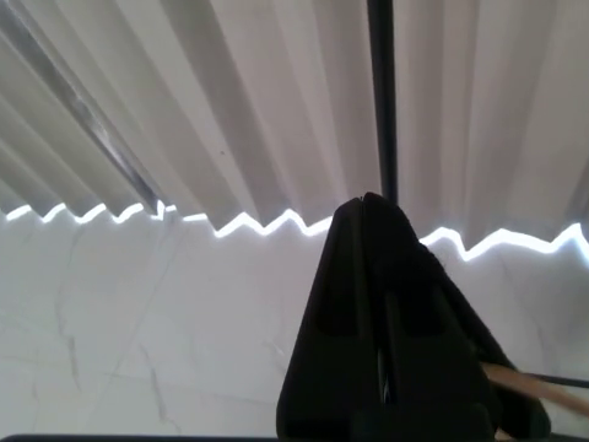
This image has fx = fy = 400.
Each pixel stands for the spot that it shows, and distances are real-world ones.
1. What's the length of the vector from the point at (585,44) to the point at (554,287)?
735 millimeters
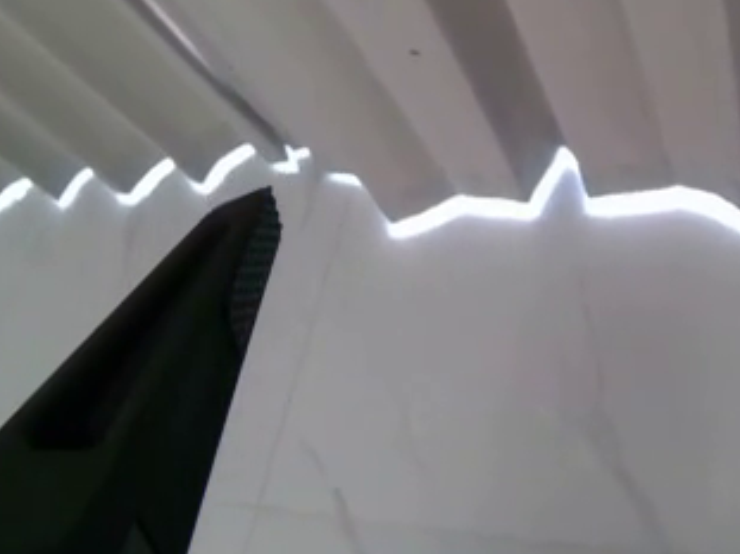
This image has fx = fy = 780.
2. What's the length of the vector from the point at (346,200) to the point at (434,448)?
485 millimeters
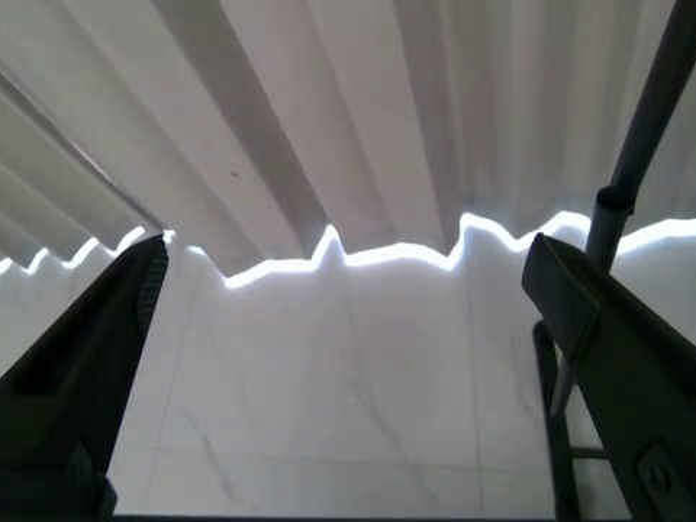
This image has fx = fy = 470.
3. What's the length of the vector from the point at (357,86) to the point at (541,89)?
330 millimeters
